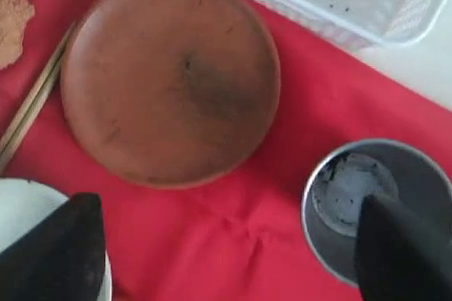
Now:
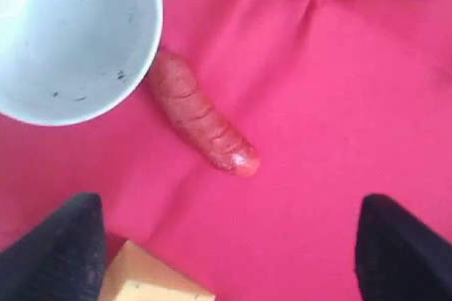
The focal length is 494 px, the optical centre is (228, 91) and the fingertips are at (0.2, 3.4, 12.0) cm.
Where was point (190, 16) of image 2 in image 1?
[141, 261]
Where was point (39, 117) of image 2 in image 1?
out of view
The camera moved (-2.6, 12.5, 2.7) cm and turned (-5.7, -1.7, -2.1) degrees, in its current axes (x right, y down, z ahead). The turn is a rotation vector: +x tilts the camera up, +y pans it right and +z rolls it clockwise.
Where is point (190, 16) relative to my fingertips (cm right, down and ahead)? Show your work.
Match in image 1: (141, 261)
Lens distortion: small
With the camera's turn undone = (141, 261) rotated by (5.7, 1.7, 2.1) degrees = (153, 204)
Parallax in y = 204 − 16 = 188 px
Pixels from centre = 204 − 91 = 113 px
Depth = (focal length × move down − pixels from centre × move ahead) / parallax = (494 × 12.5 − 113 × 2.7) / 188 = (6175 − 305.1) / 188 = 5869.9 / 188 = 31.2 cm
Right of the camera = (x − centre x) × depth / focal length = (190 − 228) × 31.2 / 494 = -2.4 cm
Down from the camera = (y − centre y) × depth / focal length = (16 − 91) × 31.2 / 494 = -4.7 cm
Offset = (right, down, depth) − fingertips = (-2.4, -4.7, 31.2) − (0.2, 3.4, 12.0) = (-2.6, -8.1, 19.2) cm
Is that point where the fingertips would close? no
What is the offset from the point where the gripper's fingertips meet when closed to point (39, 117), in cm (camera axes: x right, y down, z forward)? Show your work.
Match in image 1: out of view, so can't triangulate
Depth by eye ≈ 28.0 cm
Right of the camera = (x − centre x) × depth / focal length = (39 − 228) × 28.0 / 494 = -10.7 cm
Down from the camera = (y − centre y) × depth / focal length = (117 − 91) × 28.0 / 494 = 1.5 cm
Offset = (right, down, depth) − fingertips = (-10.7, 1.5, 28.0) − (0.2, 3.4, 12.0) = (-10.9, -1.9, 16.0) cm
Is that point where the fingertips would close? no
